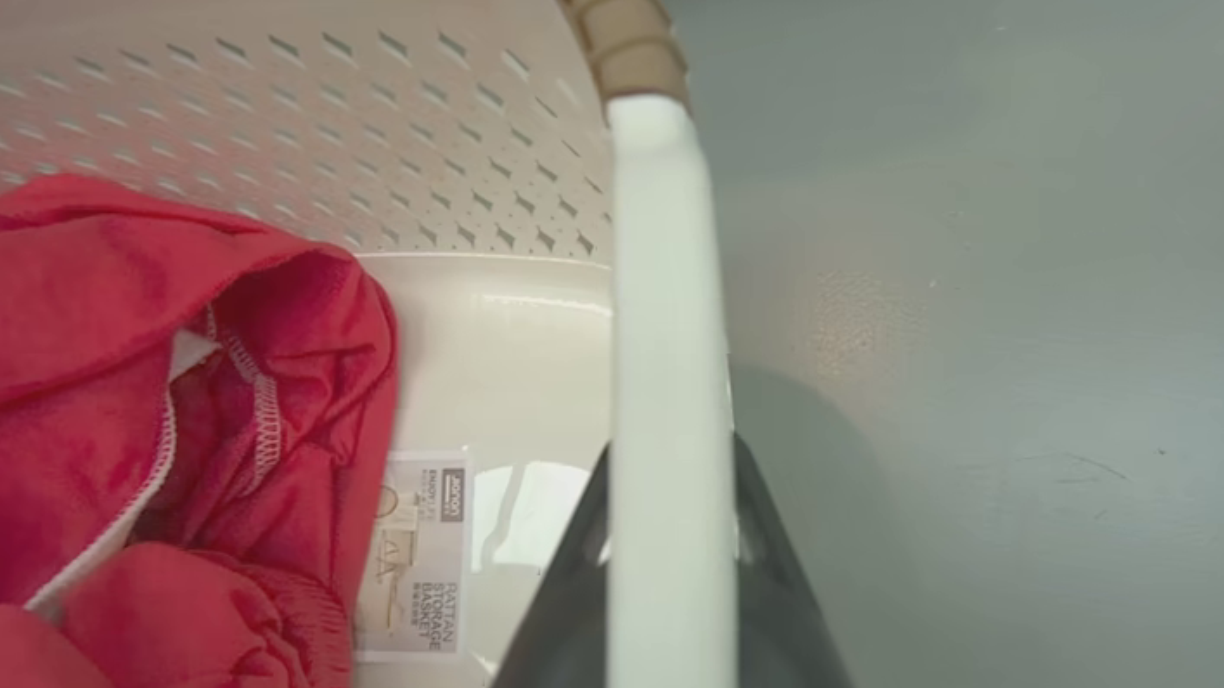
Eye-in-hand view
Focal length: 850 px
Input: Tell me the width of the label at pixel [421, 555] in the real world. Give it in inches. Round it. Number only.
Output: 1
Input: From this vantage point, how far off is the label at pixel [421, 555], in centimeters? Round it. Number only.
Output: 22
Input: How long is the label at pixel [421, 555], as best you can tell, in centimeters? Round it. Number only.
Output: 5
